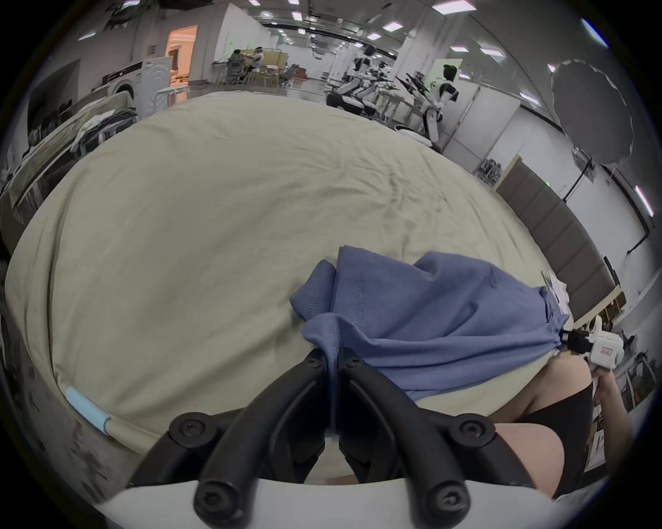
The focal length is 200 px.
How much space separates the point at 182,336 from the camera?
0.090m

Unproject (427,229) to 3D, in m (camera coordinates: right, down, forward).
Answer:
(0.136, -0.051, 0.253)

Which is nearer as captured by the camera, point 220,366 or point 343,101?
point 220,366

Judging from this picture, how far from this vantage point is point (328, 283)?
0.154 metres

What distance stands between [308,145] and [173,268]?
0.973ft

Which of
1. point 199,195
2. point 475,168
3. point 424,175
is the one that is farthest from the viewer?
point 475,168

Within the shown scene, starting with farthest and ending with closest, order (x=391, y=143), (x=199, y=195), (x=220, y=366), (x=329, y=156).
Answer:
(x=391, y=143)
(x=329, y=156)
(x=199, y=195)
(x=220, y=366)

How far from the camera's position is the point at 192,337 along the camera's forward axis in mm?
93

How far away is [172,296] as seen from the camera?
101mm

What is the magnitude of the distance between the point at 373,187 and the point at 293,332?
238mm

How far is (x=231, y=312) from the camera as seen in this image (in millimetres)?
111

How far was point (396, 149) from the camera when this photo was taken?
0.505 m

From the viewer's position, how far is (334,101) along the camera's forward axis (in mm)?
2798

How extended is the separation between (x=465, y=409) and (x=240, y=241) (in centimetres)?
26.3

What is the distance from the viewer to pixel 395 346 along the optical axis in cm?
13.6

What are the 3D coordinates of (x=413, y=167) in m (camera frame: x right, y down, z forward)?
(0.211, -0.253, 0.435)

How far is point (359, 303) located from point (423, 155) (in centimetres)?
73.4

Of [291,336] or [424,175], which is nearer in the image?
[291,336]

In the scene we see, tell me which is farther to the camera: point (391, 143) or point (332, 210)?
point (391, 143)

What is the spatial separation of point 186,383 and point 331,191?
23.2cm

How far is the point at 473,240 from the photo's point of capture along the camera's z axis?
11.85 inches

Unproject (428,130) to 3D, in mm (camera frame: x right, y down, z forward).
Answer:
(1375, -1908, 2113)

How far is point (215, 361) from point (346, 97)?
4.195 meters
